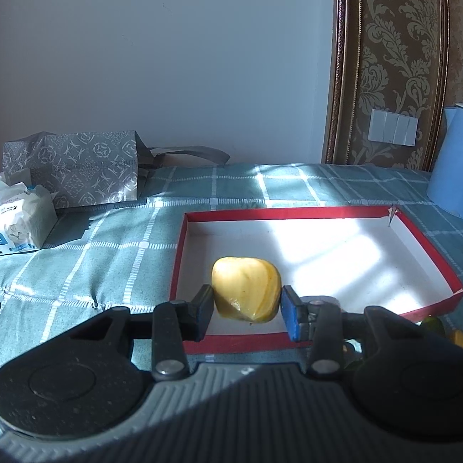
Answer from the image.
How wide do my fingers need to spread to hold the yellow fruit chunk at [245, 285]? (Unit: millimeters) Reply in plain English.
About 36 millimetres, judging by the image.
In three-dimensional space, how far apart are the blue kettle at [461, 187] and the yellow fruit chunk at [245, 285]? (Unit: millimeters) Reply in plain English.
Straight line: 532 millimetres.
